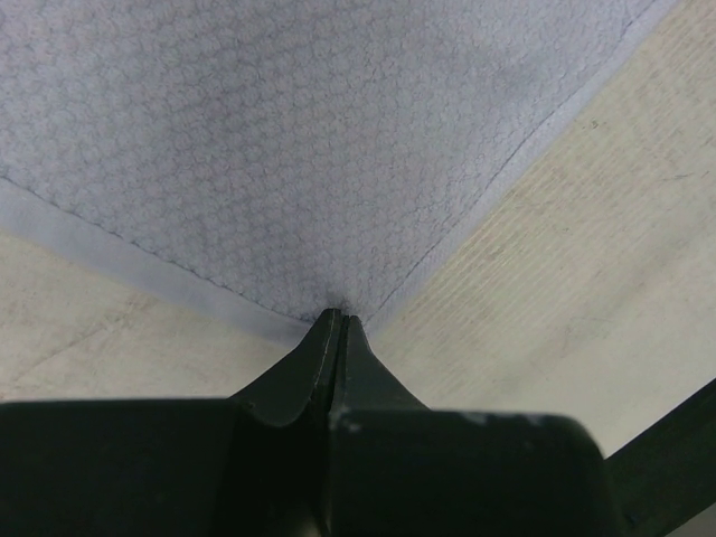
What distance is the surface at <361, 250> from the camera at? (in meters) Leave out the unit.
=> 0.140
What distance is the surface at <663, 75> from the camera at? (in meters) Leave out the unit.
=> 0.131
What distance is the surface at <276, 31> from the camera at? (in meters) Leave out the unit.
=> 0.105
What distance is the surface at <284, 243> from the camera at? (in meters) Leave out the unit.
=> 0.134
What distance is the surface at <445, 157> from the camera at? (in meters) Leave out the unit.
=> 0.130
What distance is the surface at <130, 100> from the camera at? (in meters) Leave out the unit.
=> 0.106
